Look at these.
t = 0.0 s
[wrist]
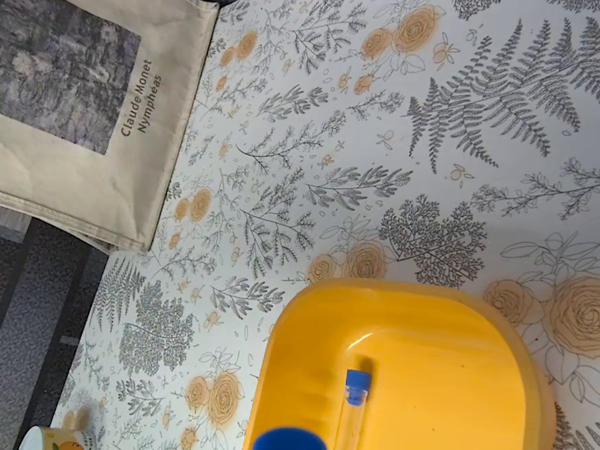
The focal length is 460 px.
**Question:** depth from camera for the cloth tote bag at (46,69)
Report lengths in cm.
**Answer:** Approx. 54.5 centimeters.

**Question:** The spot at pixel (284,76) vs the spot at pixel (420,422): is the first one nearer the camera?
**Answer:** No.

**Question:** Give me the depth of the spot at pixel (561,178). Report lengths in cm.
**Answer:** Approx. 27.2 centimeters.

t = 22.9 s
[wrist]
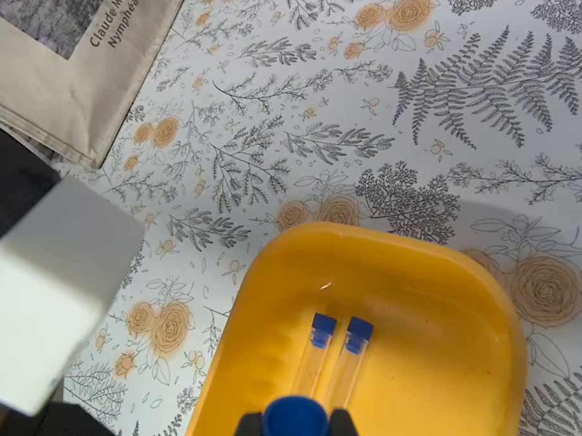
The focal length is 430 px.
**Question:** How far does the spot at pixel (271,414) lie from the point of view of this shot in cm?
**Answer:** Approx. 9.0 centimeters.

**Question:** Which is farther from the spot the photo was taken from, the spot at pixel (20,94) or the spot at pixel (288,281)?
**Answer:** The spot at pixel (20,94).

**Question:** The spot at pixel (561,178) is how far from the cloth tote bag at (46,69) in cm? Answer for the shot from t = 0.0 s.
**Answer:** Approx. 55.4 centimeters.

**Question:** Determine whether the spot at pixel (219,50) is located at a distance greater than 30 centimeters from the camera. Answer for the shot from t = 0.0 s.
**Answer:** Yes.

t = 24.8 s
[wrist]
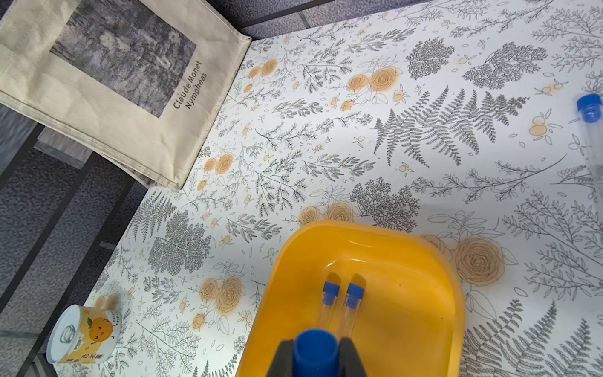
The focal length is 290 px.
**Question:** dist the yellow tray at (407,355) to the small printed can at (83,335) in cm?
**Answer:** Approx. 44.4 centimeters.

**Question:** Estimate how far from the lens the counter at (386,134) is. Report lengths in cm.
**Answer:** Approx. 35.0 centimeters.

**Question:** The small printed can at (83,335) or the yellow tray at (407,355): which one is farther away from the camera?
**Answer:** The small printed can.

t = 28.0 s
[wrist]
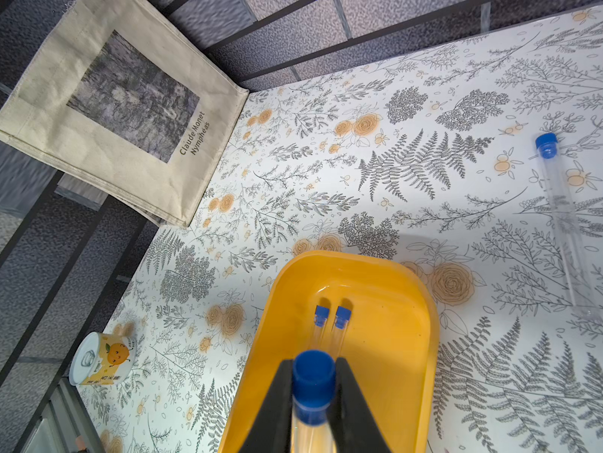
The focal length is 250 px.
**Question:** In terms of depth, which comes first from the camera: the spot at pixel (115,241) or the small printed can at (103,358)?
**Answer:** The small printed can at (103,358).

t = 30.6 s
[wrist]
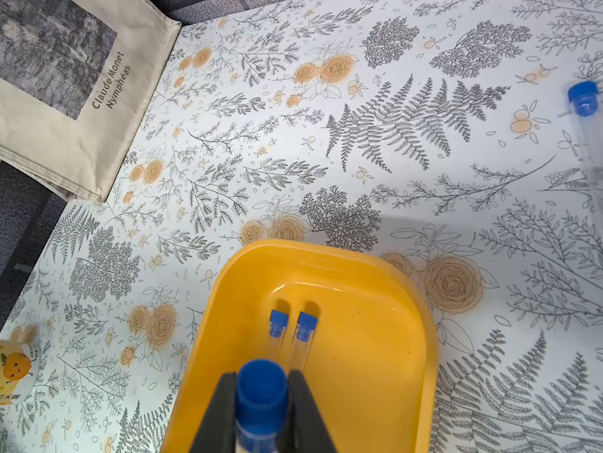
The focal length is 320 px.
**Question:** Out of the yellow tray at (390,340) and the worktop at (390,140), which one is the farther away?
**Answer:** The worktop.

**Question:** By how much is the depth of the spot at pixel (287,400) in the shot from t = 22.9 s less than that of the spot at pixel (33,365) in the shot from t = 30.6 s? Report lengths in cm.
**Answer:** 32.0 centimeters.

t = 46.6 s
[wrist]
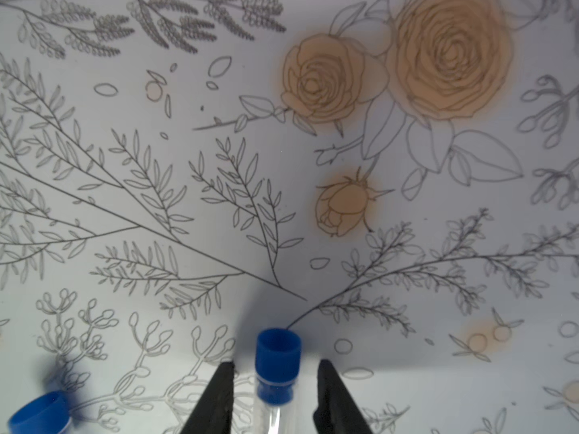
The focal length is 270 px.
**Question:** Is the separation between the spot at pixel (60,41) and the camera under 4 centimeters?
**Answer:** No.

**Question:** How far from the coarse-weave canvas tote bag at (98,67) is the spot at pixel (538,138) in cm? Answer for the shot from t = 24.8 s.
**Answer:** Approx. 60.6 centimeters.

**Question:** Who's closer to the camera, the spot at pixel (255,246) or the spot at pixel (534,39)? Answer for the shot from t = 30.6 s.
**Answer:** The spot at pixel (255,246).

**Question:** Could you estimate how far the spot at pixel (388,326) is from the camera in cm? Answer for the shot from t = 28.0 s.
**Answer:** Approx. 25.4 centimeters.

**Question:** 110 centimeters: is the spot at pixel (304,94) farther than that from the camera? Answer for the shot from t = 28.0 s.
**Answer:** No.

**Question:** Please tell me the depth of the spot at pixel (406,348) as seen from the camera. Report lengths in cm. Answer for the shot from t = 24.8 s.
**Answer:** Approx. 24.0 centimeters.

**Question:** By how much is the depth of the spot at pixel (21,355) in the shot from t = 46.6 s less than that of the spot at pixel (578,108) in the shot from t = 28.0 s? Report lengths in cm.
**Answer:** 14.8 centimeters.

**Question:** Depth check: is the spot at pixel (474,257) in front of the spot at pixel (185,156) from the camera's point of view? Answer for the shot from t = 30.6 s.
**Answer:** Yes.

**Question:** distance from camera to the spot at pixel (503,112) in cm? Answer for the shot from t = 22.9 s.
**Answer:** Approx. 30.4 centimeters.

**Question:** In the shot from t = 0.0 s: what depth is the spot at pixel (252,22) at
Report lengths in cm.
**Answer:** Approx. 59.4 centimeters.

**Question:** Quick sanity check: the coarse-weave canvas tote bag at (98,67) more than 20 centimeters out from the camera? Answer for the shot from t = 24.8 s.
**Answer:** Yes.

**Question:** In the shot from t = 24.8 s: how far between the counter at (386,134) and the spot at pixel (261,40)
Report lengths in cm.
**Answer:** Approx. 41.3 centimeters.

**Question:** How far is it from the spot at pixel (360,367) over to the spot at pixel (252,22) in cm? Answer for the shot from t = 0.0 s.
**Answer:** Approx. 44.8 centimeters.

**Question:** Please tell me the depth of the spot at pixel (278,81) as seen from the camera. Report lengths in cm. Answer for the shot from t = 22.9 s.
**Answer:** Approx. 43.1 centimeters.

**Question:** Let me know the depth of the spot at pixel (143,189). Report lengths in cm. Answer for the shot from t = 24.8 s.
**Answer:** Approx. 68.0 centimeters.

